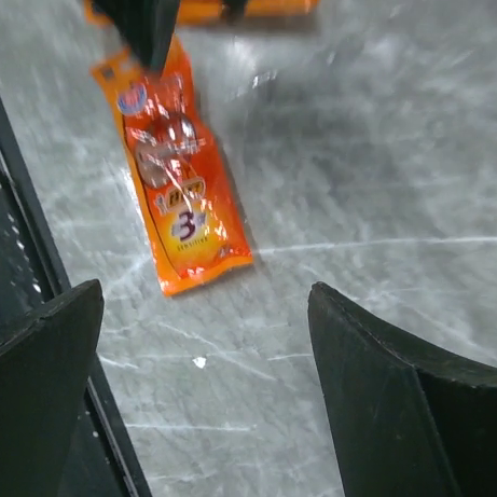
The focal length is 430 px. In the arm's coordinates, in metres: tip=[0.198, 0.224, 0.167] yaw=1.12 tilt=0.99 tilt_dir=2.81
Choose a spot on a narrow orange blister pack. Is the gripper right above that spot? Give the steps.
Narrow orange blister pack: at (193, 224)
Going straight down, the gripper lands at: (256, 287)
Error right in the image ≈ -0.041 m
Error up in the image ≈ 0.045 m
Image right, in the arm's axes = (cos(yaw), sin(yaw)) = (cos(1.12), sin(1.12)) = (0.436, 0.900)
Image up, in the arm's axes = (-sin(yaw), cos(yaw)) = (-0.900, 0.436)
Move = error right × image right + error up × image up = -0.041 × (0.436, 0.900) + 0.045 × (-0.900, 0.436) = (-0.058, -0.017) m
Goal = tip + move = (0.198, 0.224) + (-0.058, -0.017) = (0.140, 0.207) m
Distance to move = √((-0.058)² + (-0.017)²) = 0.060 m
Lined up (within 0.02 m)? 0.060 ≥ 0.02, so no
